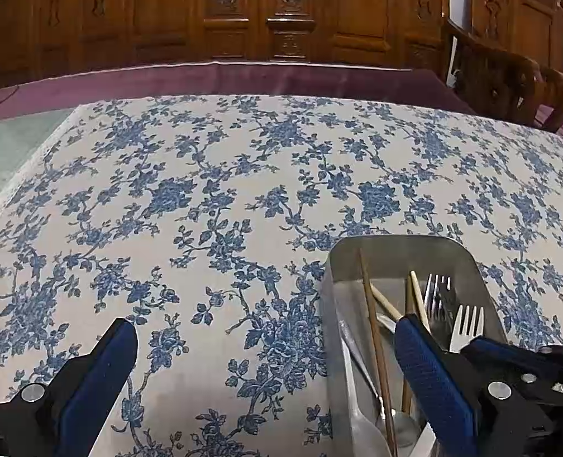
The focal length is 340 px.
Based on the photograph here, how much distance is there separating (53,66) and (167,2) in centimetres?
53.1

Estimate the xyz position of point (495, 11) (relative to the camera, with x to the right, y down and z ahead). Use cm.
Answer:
(86.4, -85.5, 96.7)

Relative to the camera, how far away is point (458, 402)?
0.234 feet

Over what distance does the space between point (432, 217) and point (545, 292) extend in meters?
0.159

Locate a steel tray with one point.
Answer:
(337,304)

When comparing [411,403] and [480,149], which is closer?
[411,403]

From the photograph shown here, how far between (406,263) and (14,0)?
1.662 metres

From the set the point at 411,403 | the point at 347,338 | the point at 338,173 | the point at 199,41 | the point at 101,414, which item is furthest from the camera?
the point at 199,41

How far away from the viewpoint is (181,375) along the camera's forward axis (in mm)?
220

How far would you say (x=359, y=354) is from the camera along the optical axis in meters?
0.235

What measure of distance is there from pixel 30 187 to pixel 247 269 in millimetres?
319

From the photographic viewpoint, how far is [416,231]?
33.8 cm

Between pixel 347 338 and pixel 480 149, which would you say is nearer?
pixel 347 338

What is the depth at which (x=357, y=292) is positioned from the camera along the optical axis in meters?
0.279

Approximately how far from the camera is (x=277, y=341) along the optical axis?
0.811ft

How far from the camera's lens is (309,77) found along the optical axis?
3.077ft

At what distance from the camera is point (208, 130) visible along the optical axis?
0.467m

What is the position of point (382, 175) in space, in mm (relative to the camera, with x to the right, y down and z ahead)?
(125, -65, 409)
